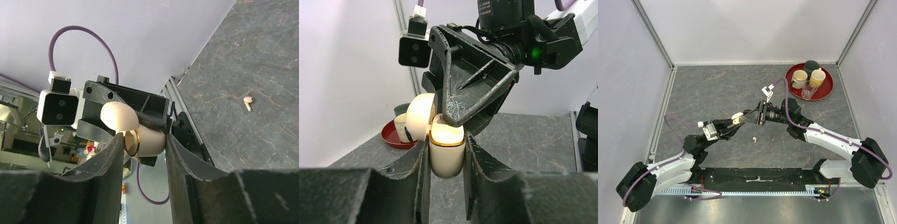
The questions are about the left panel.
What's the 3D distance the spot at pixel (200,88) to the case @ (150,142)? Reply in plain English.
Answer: The real-world distance between the spot at pixel (200,88) and the case @ (150,142) is approximately 455 millimetres.
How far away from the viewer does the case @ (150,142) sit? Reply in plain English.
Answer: The depth of the case @ (150,142) is 134 millimetres.
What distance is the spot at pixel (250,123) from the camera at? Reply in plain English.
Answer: The spot at pixel (250,123) appears at a camera distance of 369 millimetres.
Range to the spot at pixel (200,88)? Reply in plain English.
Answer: Along the camera's viewing axis, the spot at pixel (200,88) is 552 millimetres out.
